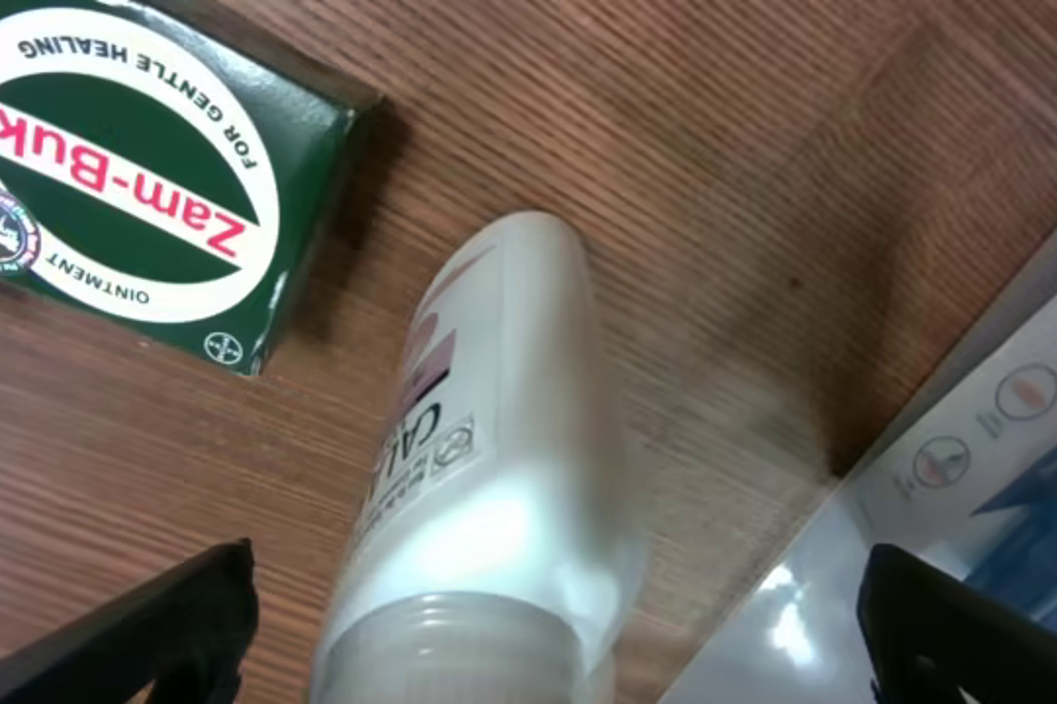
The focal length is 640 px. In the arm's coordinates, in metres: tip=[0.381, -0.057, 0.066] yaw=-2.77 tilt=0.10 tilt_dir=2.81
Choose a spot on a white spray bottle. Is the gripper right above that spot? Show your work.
White spray bottle: pixel (492, 579)
Going straight down, the gripper lands at: (535, 332)
Error right in the picture ≈ -0.008 m
Error up in the picture ≈ 0.023 m (measured in the arm's xy plane; from this camera angle, the point appears below the landing spot)
Picture right, in the arm's axes = (cos(yaw), sin(yaw)) = (cos(-2.77), sin(-2.77)) = (-0.932, -0.363)
Picture up, in the arm's axes = (-sin(yaw), cos(yaw)) = (0.363, -0.932)
Move = error right · picture right + error up · picture up = -0.008 · (-0.932, -0.363) + 0.023 · (0.363, -0.932) = (0.016, -0.019) m
Goal = tip + move = (0.381, -0.057) + (0.016, -0.019) = (0.397, -0.076) m
Length of the move = √(0.016² + (-0.019)²) = 0.025 m
Lined up (within 0.02 m)? 0.025 ≥ 0.02, so no
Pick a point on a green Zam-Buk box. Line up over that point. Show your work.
Green Zam-Buk box: pixel (139, 157)
Going straight down, the gripper lands at: (535, 332)
Error right in the picture ≈ -0.070 m
Error up in the picture ≈ 0.051 m
Picture right, in the arm's axes = (cos(yaw), sin(yaw)) = (cos(-2.77), sin(-2.77)) = (-0.932, -0.363)
Picture up, in the arm's axes = (-sin(yaw), cos(yaw)) = (0.363, -0.932)
Move = error right · picture right + error up · picture up = -0.070 · (-0.932, -0.363) + 0.051 · (0.363, -0.932) = (0.084, -0.022) m
Goal = tip + move = (0.381, -0.057) + (0.084, -0.022) = (0.465, -0.079) m
Length of the move = √(0.084² + (-0.022)²) = 0.087 m
Lined up already (within 0.02 m)? 0.087 ≥ 0.02, so no
